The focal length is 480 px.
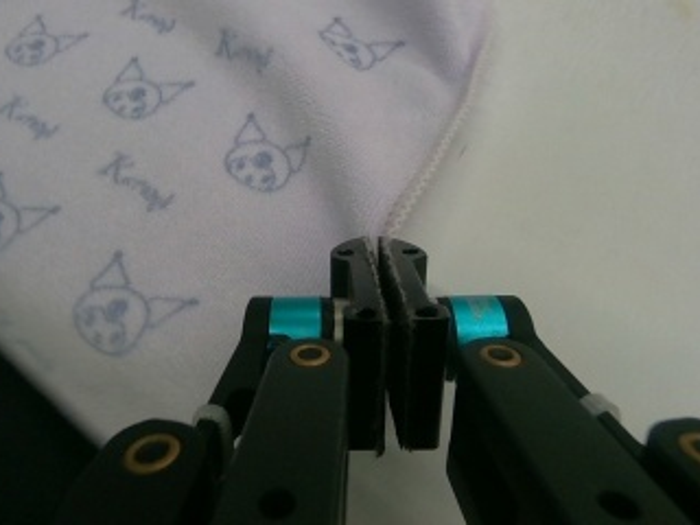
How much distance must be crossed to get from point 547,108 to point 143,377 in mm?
133

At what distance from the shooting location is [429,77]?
0.143 m

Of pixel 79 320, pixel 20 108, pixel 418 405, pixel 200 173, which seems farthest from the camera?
pixel 20 108

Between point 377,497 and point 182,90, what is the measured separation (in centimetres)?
13.0

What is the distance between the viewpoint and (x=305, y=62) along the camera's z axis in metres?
0.146

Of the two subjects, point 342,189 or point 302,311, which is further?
point 342,189

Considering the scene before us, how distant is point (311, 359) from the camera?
7.1 cm

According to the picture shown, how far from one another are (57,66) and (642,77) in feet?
0.630

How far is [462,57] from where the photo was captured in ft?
0.483

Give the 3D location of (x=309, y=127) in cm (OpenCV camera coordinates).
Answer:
(-1.1, -3.7, 13.1)

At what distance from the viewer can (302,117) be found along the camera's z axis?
0.134m

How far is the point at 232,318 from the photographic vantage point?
0.345ft

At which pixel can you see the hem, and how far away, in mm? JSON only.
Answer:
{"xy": [429, 165], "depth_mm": 119}

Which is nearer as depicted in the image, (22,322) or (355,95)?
(22,322)

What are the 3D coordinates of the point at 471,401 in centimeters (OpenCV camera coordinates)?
(1.7, 2.0, 6.8)

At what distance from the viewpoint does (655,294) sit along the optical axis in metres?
0.116

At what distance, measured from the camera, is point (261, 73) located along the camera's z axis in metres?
0.149

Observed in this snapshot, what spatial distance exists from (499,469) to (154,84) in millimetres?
150
